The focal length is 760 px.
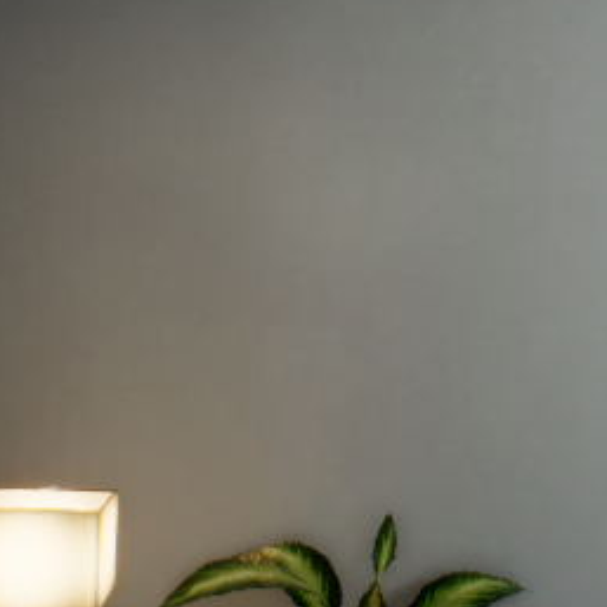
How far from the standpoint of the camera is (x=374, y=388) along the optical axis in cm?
197

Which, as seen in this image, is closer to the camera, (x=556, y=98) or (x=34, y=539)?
(x=34, y=539)

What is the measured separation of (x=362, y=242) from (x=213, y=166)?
17.5 inches

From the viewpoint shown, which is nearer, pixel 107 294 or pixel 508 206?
pixel 508 206

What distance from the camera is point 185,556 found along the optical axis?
6.93 ft

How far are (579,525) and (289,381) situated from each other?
84cm

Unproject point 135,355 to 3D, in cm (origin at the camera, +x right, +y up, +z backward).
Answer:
(-44, -15, -213)

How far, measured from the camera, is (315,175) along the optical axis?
199 cm

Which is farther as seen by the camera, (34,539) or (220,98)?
(220,98)

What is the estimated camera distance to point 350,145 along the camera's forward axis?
1.96 m

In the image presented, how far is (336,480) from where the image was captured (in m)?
2.00

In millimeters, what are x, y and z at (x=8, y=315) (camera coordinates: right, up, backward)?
(-799, -41, -2220)

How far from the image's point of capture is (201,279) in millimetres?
2075

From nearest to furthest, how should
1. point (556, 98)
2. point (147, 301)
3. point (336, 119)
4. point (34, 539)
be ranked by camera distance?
1. point (34, 539)
2. point (556, 98)
3. point (336, 119)
4. point (147, 301)

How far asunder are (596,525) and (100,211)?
5.09ft

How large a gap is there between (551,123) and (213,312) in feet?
3.28

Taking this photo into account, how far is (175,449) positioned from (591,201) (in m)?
1.28

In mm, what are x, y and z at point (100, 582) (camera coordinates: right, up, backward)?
(-396, -560, -1544)

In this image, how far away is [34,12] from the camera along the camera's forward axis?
7.12 ft

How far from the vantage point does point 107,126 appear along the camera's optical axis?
6.99ft

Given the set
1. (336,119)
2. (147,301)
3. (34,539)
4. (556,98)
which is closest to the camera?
(34,539)

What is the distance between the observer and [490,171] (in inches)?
73.9

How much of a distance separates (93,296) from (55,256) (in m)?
0.15
